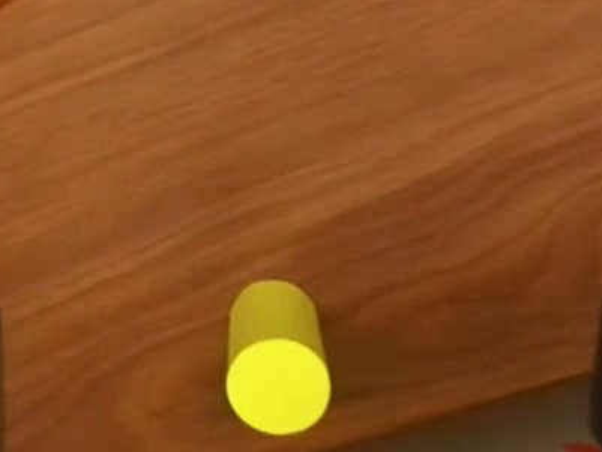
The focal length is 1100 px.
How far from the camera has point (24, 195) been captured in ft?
1.21

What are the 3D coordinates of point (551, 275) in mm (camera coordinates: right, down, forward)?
(80, 16, 381)

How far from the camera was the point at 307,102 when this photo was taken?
1.197ft

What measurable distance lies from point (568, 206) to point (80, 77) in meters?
0.16

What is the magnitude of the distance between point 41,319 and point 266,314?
0.09m

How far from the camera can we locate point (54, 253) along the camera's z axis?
376 millimetres

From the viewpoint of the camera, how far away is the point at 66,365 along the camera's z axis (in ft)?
1.27

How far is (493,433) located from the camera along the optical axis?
0.40m

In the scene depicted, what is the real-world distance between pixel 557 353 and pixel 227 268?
113mm

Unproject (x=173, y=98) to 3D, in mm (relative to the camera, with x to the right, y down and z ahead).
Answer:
(-42, -42, 363)

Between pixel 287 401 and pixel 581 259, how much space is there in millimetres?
113

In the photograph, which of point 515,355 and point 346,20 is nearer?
point 346,20

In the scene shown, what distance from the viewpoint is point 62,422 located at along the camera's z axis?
0.39 metres

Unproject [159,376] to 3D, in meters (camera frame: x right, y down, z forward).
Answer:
(-0.050, 0.053, 0.388)

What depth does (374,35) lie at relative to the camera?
1.180ft

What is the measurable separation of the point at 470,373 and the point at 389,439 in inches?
1.51

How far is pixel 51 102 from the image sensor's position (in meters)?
0.36

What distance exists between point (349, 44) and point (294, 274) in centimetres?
7.9

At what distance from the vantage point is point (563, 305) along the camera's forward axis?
15.11 inches
